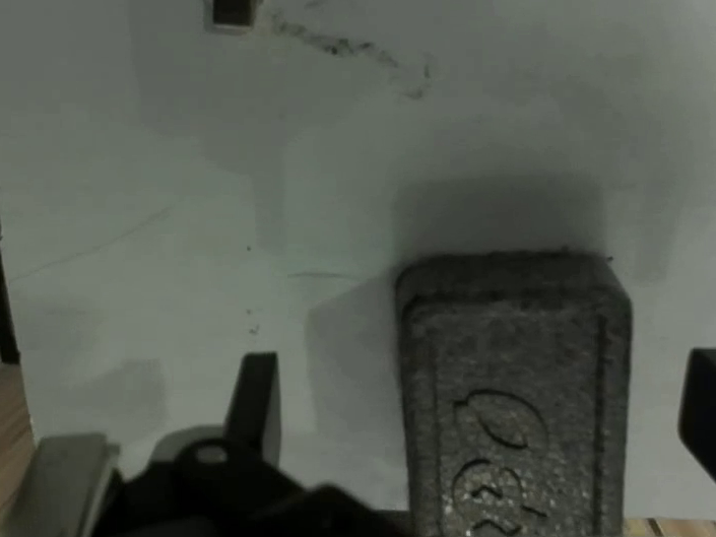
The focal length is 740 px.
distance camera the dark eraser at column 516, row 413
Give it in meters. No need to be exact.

Depth: 0.15 meters.

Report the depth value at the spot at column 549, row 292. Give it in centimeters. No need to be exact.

Around 15 centimeters.

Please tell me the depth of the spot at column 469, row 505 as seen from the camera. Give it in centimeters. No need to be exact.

It's 16 centimeters away.

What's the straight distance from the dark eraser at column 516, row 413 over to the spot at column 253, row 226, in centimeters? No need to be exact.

That's roughly 8 centimeters.

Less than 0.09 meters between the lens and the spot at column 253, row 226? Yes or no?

no

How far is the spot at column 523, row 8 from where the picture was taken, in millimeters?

About 172 millimeters.

